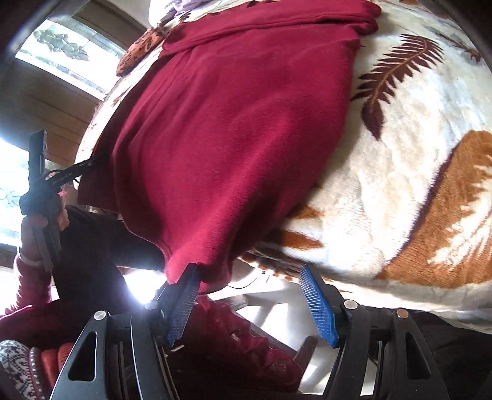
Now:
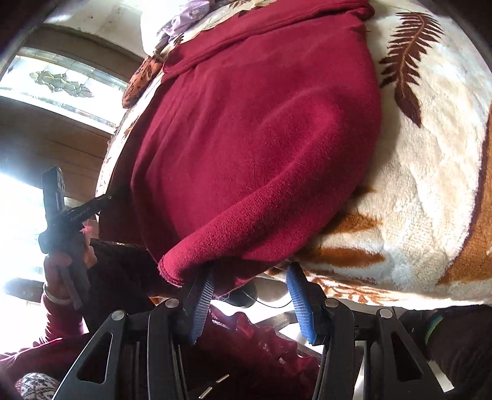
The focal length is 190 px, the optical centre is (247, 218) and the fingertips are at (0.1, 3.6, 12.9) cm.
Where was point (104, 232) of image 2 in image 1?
[81, 197]
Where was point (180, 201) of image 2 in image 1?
[156, 175]
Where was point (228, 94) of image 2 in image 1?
[215, 83]
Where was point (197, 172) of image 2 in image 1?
[176, 151]
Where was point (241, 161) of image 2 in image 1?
[213, 147]
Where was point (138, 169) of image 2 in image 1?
[122, 141]
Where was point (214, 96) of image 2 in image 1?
[203, 82]
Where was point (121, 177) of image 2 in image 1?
[104, 145]
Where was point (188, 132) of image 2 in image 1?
[172, 113]
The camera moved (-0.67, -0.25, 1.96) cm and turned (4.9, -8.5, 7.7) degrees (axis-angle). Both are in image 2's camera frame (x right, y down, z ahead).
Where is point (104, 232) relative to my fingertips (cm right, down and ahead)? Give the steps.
Same point in image 1: (81, 197)
Lens distortion: too large to triangulate
Estimated depth ~ 20.7 cm
Right of the camera ~ -19.7 cm
Down from the camera ~ 1.8 cm
Offset = (right, down, depth) - fingertips = (-19.7, 1.8, 20.7) - (0.1, 3.6, 12.9) = (-19.8, -1.8, 7.8) cm
Would closing now pinch that exact spot? no
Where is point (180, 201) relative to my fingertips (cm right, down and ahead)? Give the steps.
Same point in image 1: (156, 175)
Lens distortion: too large to triangulate
Estimated depth ~ 15.1 cm
Right of the camera ~ -5.6 cm
Down from the camera ~ -1.4 cm
Offset = (right, down, depth) - fingertips = (-5.6, -1.4, 15.1) - (0.1, 3.6, 12.9) = (-5.7, -5.0, 2.2) cm
Would closing now pinch that exact spot? no
